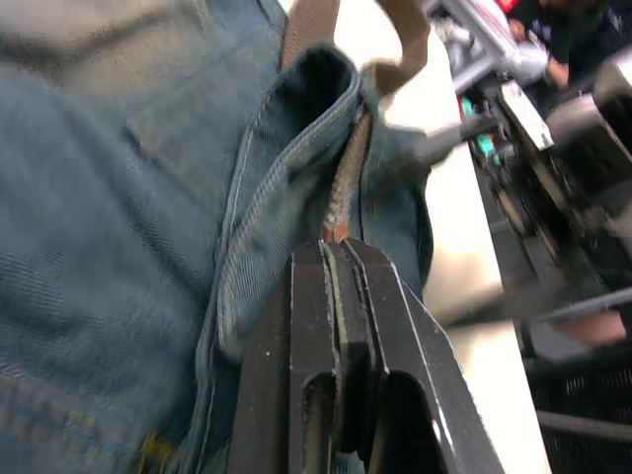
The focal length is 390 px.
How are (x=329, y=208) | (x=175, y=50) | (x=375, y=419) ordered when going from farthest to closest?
(x=175, y=50)
(x=329, y=208)
(x=375, y=419)

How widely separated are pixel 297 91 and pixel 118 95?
0.066m

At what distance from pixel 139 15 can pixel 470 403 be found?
0.587 ft

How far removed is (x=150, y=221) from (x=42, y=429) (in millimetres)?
56

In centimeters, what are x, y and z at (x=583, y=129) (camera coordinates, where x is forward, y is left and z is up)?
(16.3, -11.3, 4.4)

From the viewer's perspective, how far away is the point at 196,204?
0.420 ft

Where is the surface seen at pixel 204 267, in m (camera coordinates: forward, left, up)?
(0.116, 0.033, -0.009)

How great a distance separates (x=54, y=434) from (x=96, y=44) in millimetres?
123

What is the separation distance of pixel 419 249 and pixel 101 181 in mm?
143

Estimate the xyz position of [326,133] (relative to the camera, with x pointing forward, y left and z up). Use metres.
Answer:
(0.126, -0.004, 0.033)

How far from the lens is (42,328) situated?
0.282 feet

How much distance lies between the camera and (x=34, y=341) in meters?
0.085

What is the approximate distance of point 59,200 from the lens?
0.099m

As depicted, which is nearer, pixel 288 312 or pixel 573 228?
pixel 288 312

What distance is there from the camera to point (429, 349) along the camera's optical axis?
6.0 centimetres

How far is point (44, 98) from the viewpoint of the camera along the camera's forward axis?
10.8cm

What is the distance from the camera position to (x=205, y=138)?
14.7 centimetres

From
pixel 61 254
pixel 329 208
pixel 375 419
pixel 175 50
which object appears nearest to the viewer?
pixel 375 419

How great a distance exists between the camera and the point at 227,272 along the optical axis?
0.351 ft

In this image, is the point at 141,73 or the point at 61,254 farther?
the point at 141,73

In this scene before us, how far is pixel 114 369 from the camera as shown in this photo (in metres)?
0.092

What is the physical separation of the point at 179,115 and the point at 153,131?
0.052 ft

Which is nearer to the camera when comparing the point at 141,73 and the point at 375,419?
the point at 375,419
